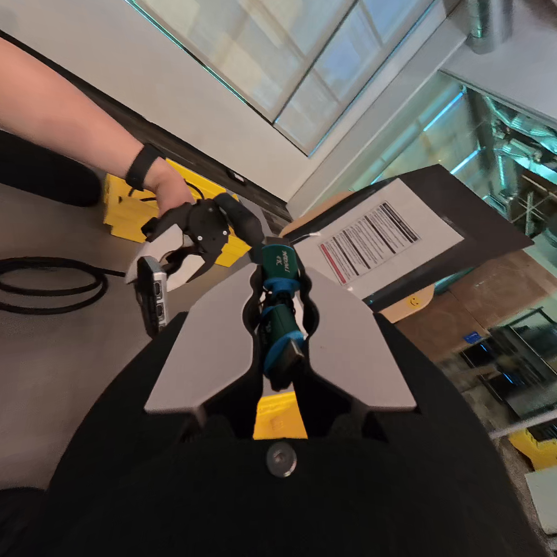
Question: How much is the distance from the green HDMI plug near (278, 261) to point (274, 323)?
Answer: About 4.1 cm

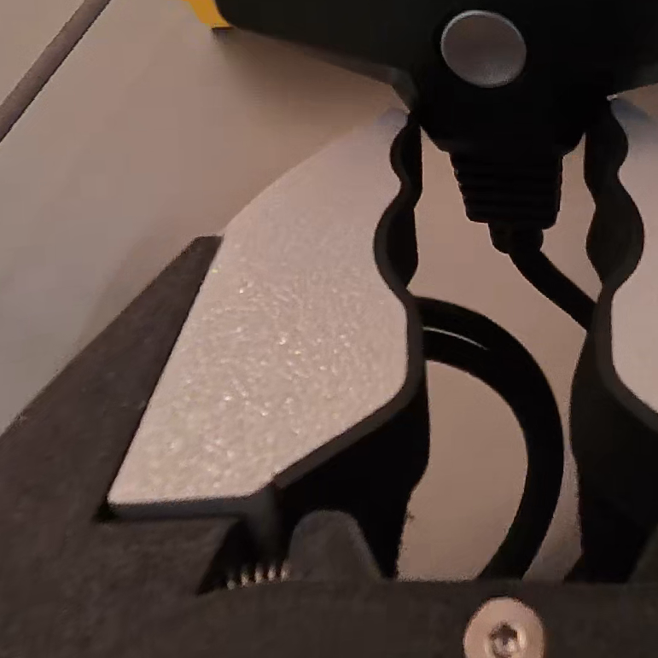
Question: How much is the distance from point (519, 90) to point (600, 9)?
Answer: About 1.9 cm

